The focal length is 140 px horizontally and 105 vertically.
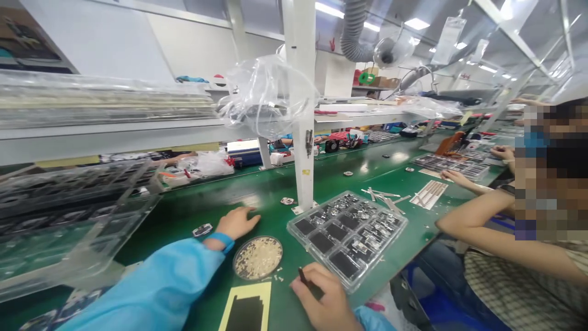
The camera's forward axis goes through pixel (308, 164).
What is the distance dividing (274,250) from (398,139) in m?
1.672

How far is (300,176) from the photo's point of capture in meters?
0.412

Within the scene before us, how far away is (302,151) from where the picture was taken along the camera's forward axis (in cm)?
36.2

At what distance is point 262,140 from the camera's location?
2.403 feet

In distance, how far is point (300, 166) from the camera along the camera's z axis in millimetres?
391

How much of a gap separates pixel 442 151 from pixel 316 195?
39.20 inches

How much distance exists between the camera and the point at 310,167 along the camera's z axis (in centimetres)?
40.7

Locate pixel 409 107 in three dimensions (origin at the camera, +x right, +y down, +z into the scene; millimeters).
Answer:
(377, -283, 536)

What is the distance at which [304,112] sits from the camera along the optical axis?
1.004 ft

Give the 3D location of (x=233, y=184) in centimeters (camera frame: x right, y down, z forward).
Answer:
(-40.6, 14.8, 77.3)

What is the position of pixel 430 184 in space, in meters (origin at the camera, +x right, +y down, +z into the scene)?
(0.593, 0.131, 0.695)

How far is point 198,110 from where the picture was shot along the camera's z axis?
24.2 centimetres

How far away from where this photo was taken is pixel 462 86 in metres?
1.540

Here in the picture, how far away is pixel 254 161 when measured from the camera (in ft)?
2.820

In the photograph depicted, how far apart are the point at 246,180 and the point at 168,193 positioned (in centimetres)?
36.2

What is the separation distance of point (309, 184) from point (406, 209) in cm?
39.6

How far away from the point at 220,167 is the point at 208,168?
5.2 cm
